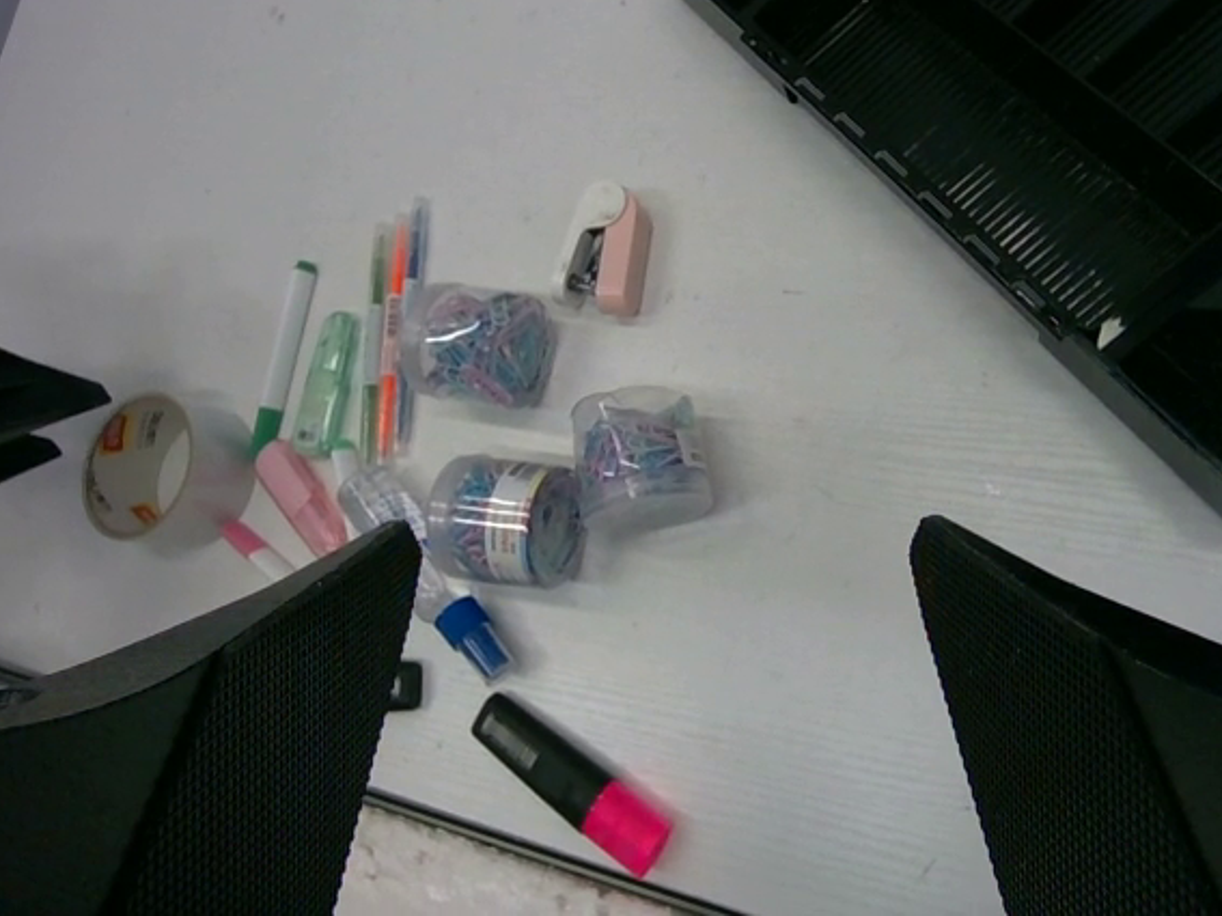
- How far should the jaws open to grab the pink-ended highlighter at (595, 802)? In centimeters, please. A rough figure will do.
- My estimate is 3 cm.
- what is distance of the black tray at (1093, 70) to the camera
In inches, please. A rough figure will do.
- I'd say 14 in.
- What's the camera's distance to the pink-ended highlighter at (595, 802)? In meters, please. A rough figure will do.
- I'd estimate 0.37 m.
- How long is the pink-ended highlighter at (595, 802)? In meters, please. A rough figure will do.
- 0.11 m, roughly.
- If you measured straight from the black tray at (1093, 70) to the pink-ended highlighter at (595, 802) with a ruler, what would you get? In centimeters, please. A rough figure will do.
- I get 38 cm.
